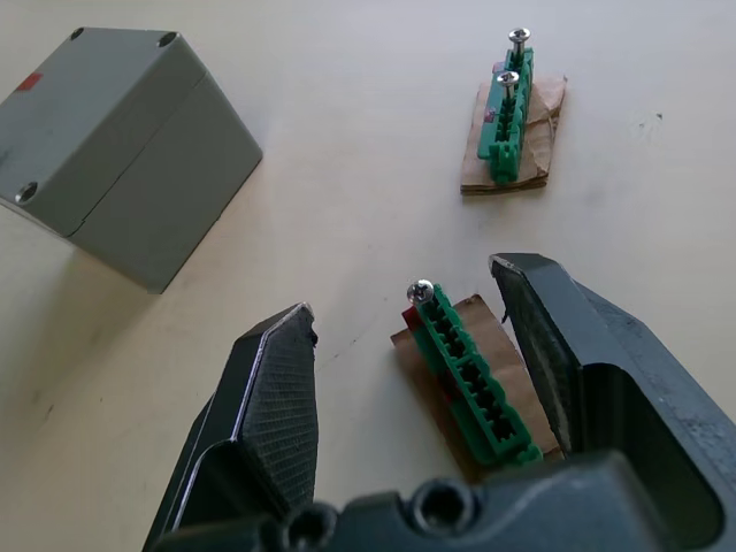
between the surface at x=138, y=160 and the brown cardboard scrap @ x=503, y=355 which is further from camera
the surface at x=138, y=160

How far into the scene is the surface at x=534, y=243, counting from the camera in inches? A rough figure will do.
approx. 5 inches

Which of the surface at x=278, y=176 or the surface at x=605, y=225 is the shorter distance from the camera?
the surface at x=605, y=225

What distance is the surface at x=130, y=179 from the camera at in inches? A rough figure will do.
approx. 6 inches

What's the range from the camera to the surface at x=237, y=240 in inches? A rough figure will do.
approx. 7 inches

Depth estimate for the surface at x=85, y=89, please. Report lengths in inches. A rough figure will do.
approx. 6 inches

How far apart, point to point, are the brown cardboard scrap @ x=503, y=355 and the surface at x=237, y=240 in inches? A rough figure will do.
approx. 4 inches

